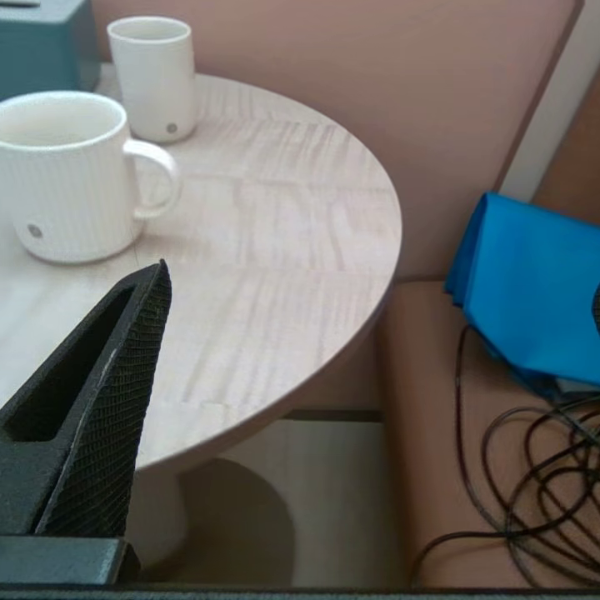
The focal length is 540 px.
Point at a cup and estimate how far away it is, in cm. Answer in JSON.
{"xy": [63, 155], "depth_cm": 32.8}
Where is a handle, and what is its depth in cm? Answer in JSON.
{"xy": [137, 148], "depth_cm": 36.3}
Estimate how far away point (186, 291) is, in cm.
37.9
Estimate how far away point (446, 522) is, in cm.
57.5
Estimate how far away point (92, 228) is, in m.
0.369
